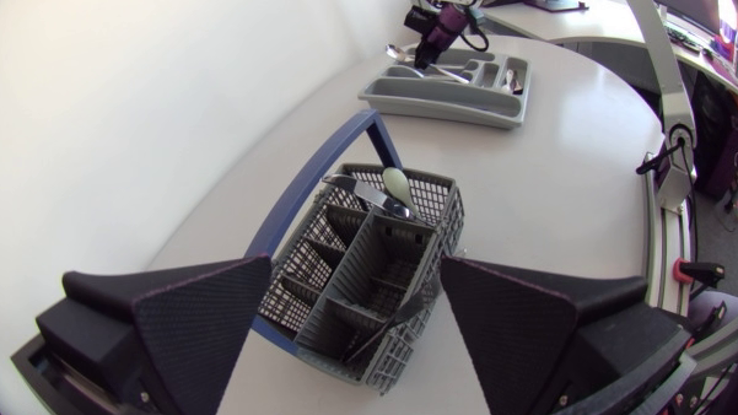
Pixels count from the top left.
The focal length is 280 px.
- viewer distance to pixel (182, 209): 606 mm
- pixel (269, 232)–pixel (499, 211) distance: 321 mm
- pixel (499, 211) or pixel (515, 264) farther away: Pixel (499, 211)
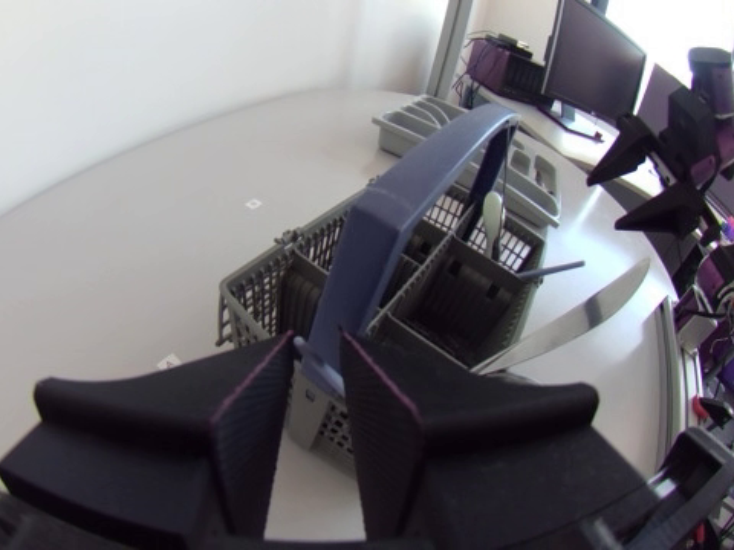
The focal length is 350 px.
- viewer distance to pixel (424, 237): 273 mm
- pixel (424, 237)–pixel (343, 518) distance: 221 mm
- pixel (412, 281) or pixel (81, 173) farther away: Pixel (81, 173)
